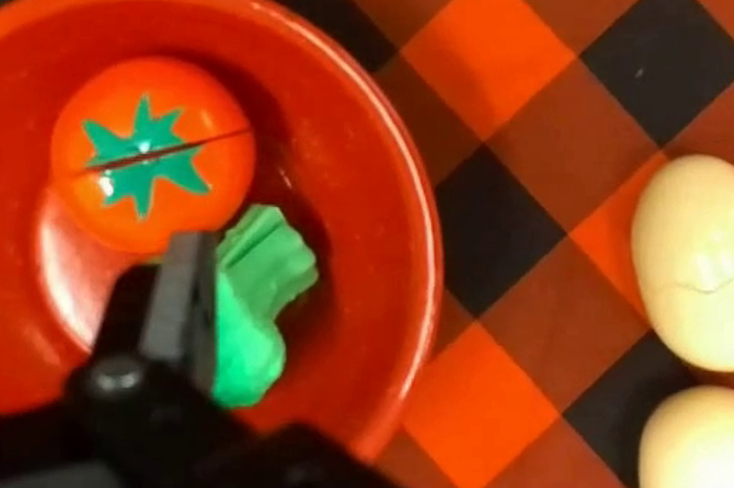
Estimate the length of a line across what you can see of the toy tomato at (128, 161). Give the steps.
Real size ≈ 5.7 cm
Edges: (58, 189), (244, 117)
Size in the image = sqrt((244 - 58)^2 + (189 - 117)^2) = 199 px
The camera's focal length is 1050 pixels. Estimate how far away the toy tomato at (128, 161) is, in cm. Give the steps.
Distance from the camera = focal length * real size / size in the image = 1050 * 5.7 / 199 = 30.1 cm
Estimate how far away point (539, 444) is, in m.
0.34
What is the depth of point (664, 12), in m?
0.33
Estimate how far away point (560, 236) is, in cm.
33.3
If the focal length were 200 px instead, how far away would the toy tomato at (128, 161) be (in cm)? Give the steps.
Distance from the camera = focal length * real size / size in the image = 200 * 5.7 / 199 = 5.7 cm
